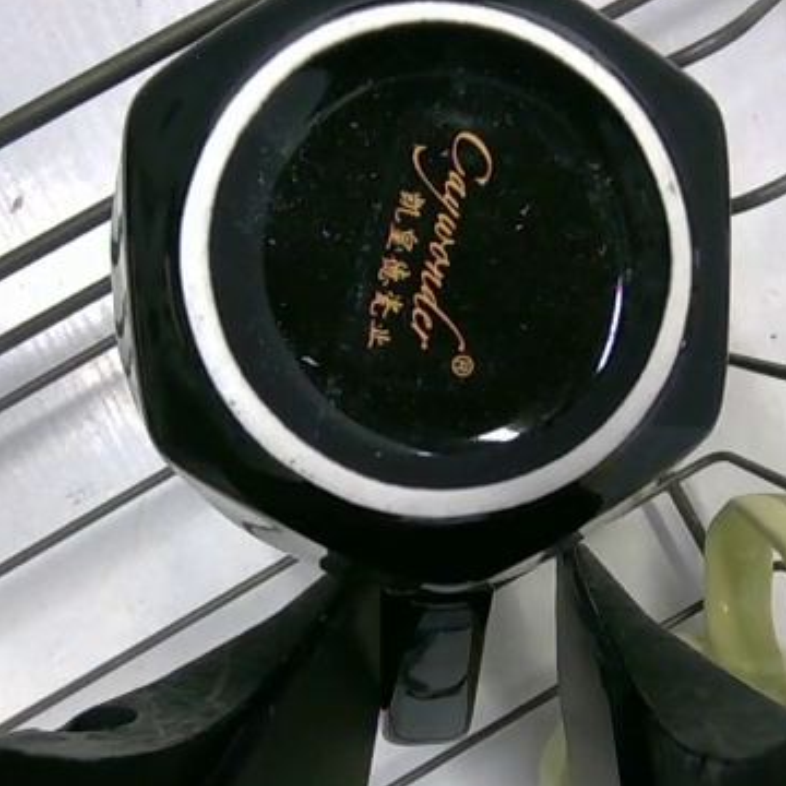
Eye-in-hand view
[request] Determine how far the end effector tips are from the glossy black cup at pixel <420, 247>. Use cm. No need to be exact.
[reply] ~8cm
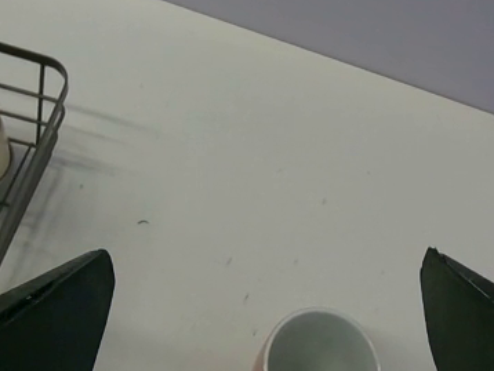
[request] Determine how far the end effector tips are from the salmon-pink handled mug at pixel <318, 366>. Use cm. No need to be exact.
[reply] ~29cm
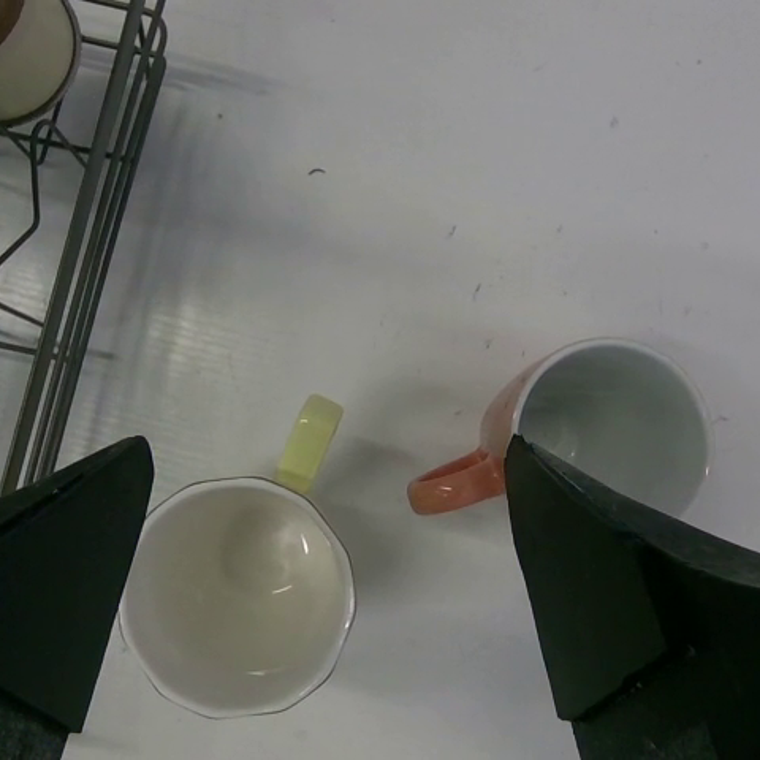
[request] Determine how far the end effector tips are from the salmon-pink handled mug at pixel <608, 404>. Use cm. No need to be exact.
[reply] ~19cm
